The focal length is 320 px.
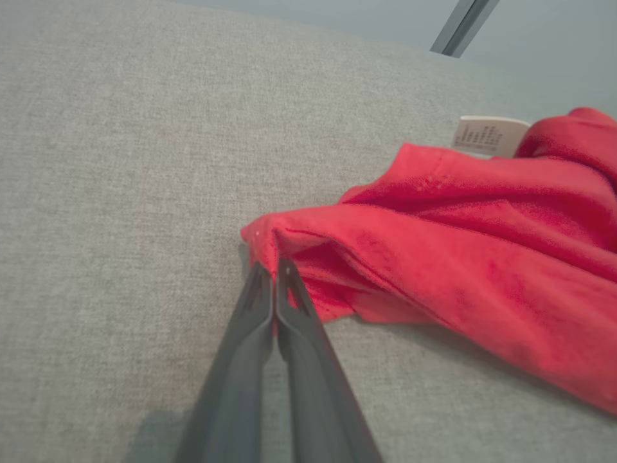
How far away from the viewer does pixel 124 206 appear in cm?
11.8

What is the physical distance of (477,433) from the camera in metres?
0.109

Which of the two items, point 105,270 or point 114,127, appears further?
point 114,127

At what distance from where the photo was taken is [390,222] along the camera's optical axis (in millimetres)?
106

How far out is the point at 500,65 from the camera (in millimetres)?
641

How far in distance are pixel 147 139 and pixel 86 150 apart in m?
0.026

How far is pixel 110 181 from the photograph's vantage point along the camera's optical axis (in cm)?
12.3

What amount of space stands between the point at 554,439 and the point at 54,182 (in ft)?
0.704

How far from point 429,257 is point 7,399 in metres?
0.133

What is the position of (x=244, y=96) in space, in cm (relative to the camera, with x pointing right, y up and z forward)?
(-3.6, 7.5, 17.6)

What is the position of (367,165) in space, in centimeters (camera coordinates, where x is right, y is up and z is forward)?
(3.0, 3.4, 16.8)

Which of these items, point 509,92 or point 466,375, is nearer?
point 466,375

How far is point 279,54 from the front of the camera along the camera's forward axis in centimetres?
21.8

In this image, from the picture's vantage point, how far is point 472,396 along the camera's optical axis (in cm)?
11.5

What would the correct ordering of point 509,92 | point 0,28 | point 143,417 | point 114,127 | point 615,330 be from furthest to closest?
point 509,92 > point 0,28 > point 114,127 > point 615,330 > point 143,417

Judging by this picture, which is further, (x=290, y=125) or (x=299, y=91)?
(x=299, y=91)

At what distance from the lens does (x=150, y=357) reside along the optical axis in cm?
9.3

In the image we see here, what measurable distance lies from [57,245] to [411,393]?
135 millimetres

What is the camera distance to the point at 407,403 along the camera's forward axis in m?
0.108

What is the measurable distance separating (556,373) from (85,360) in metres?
0.155

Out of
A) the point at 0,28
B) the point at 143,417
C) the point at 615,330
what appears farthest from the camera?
the point at 0,28

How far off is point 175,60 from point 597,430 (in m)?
0.269

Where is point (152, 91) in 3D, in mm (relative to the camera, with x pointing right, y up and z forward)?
(-82, 73, 160)
